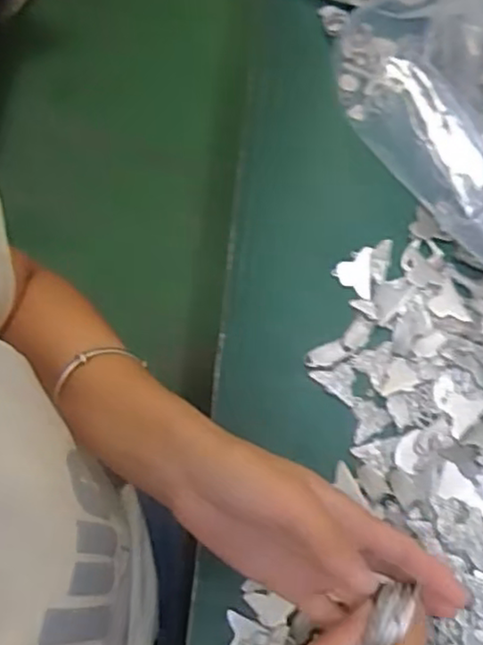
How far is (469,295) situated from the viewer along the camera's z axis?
1.527ft

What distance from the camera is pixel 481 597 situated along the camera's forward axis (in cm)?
38.1

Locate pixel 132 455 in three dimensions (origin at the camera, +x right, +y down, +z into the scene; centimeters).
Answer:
(-5.6, 7.0, 35.3)

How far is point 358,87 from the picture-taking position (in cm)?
52.1

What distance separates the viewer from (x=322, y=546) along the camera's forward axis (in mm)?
287

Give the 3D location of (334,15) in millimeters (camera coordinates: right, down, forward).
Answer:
(77, -247, 544)

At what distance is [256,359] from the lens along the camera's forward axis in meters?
0.64

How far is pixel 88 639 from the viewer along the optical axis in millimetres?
307

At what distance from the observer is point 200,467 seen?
0.32 meters

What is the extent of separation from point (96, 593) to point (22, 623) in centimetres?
4.6

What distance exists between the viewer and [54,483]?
29.9 centimetres

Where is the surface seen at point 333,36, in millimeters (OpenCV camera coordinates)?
(76, -228, 538)

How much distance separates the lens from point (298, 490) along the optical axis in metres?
0.30

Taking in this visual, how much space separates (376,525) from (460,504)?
0.12 meters
